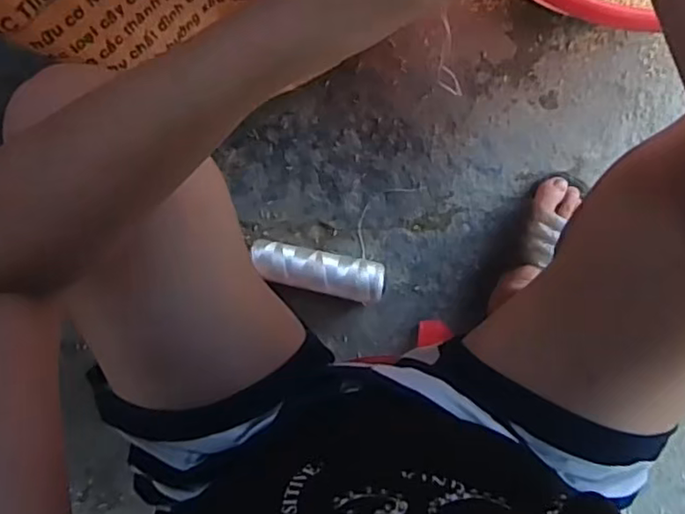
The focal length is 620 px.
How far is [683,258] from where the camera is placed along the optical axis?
1.116ft

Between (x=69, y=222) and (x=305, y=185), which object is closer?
(x=69, y=222)

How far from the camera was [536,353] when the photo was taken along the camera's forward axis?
0.43 meters

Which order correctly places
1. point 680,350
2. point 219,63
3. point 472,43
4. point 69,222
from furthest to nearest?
point 472,43 → point 680,350 → point 69,222 → point 219,63

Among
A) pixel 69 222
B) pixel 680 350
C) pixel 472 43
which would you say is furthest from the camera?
pixel 472 43

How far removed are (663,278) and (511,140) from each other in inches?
15.61

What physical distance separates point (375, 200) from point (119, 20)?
0.36 metres

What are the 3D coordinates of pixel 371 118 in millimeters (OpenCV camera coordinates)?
(35, -162, 722)

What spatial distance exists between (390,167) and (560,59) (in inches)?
9.04

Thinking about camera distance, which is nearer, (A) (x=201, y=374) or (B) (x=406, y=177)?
(A) (x=201, y=374)

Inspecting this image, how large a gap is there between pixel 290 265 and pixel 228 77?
47.0 cm

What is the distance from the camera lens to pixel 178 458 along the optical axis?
427mm

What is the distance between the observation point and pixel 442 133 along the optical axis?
718 millimetres

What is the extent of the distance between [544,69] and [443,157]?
153mm

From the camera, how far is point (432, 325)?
0.73 m

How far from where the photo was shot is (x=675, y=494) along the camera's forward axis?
746mm

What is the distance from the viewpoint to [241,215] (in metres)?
0.74

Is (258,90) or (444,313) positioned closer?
(258,90)

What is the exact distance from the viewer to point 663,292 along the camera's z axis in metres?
0.36

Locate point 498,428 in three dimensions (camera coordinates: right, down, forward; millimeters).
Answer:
(114, 125, 452)

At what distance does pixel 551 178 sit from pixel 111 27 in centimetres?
48.4

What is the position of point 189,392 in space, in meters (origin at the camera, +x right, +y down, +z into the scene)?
(-0.099, 0.088, 0.399)

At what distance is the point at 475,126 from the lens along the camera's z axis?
28.26 inches
